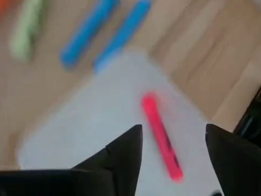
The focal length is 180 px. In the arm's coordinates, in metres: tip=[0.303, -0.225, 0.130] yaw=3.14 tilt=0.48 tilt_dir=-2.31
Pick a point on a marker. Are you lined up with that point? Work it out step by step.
Marker: at (161, 135)
Spot straight below the gripper: (131, 113)
Gap right in the image ≈ 0.040 m
Gap up in the image ≈ -0.031 m
Image right, in the arm's axes = (cos(yaw), sin(yaw)) = (cos(3.14), sin(3.14)) = (-1.000, 0.002)
Image up, in the arm's axes = (-sin(yaw), cos(yaw)) = (-0.002, -1.000)
Move = gap right × image right + gap up × image up = 0.040 × (-1.000, 0.002) + (-0.031) × (-0.002, -1.000) = (-0.040, 0.031) m
Target = tip + move = (0.303, -0.225) + (-0.040, 0.031) = (0.263, -0.194) m
Distance to move = √((-0.040)² + 0.031²) = 0.051 m
Lined up (within 0.02 m)? 0.051 ≥ 0.02, so no
